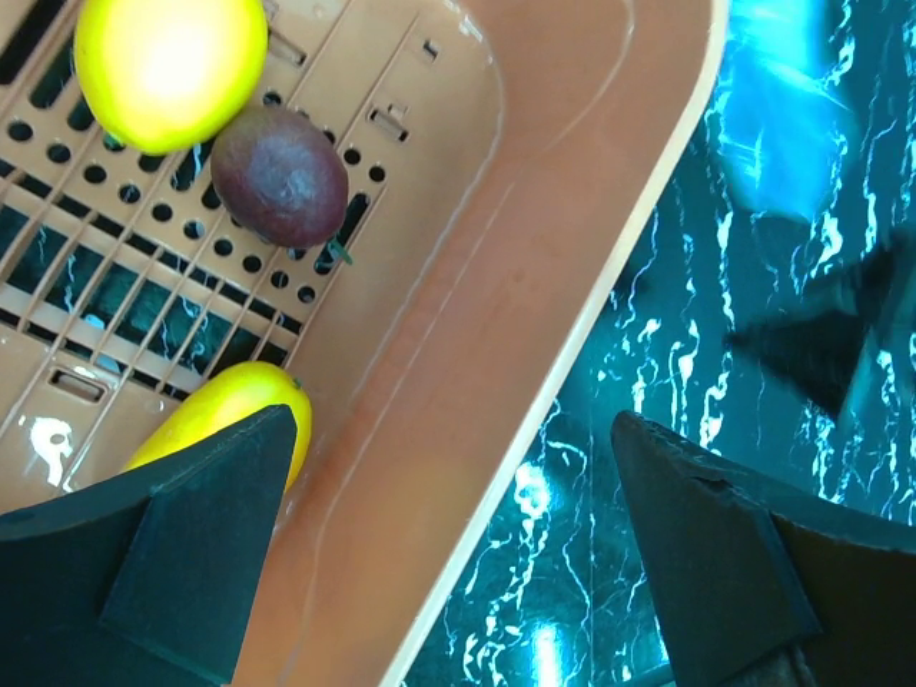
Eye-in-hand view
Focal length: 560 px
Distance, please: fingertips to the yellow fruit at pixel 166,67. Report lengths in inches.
approximately 7.1 inches
